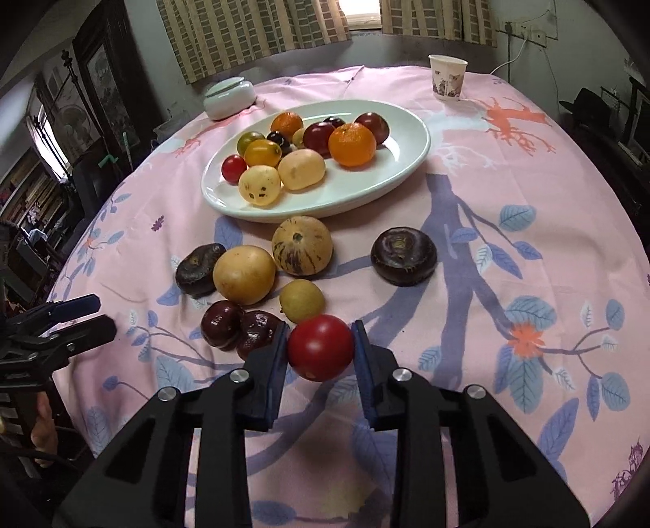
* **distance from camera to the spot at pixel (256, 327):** 5.5 inches
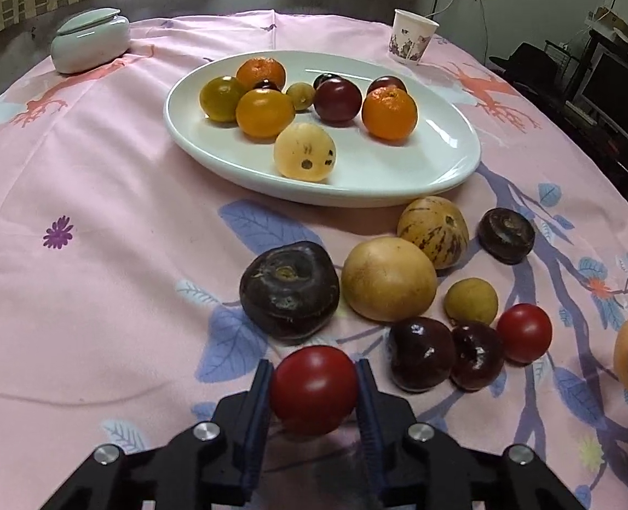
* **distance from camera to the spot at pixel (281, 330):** 5.4 inches
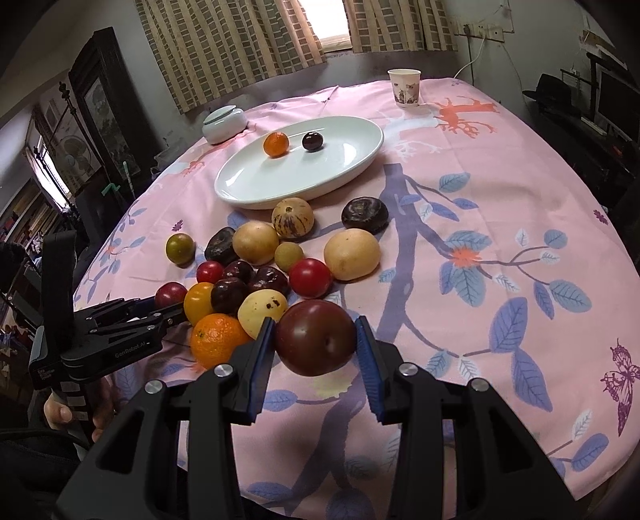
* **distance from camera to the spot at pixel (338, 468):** 3.7 inches
